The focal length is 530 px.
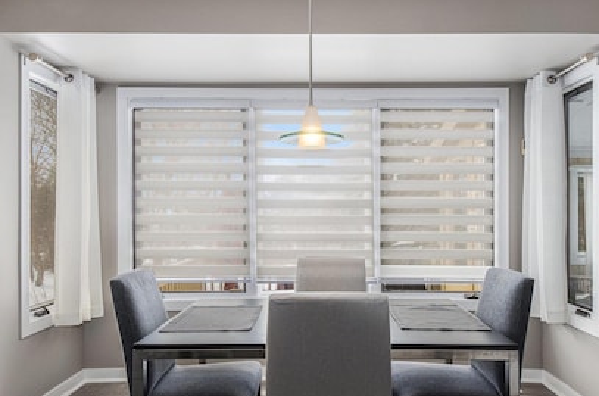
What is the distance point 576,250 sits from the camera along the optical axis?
3.55 metres

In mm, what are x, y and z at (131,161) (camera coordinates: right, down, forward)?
(-1244, -269, 3943)

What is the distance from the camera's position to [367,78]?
3833 millimetres

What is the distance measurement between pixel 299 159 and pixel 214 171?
637mm

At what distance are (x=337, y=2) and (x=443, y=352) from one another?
1.94 metres

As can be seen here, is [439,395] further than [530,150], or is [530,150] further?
[530,150]

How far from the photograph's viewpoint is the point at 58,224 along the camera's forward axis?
3432mm

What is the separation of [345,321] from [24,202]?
2.27 metres

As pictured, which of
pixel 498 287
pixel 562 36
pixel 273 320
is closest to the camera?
pixel 273 320

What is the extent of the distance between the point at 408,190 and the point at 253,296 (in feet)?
4.57

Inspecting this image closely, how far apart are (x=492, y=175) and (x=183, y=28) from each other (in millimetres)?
2433

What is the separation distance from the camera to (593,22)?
2949mm

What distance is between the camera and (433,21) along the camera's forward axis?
9.67 feet

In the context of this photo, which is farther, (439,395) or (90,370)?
(90,370)

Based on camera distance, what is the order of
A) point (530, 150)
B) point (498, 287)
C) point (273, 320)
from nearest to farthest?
1. point (273, 320)
2. point (498, 287)
3. point (530, 150)

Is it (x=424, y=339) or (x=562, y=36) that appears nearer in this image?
(x=424, y=339)

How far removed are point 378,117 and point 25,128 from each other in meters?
2.37

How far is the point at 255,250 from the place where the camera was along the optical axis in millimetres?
3934

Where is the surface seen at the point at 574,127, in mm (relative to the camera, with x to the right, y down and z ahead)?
(1849, -470, 3613)

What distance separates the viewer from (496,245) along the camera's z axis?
3.93 metres

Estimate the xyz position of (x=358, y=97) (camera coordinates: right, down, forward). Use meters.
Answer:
(0.43, -0.73, 3.96)

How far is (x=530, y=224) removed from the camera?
3.64m

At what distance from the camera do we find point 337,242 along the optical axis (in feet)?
13.0
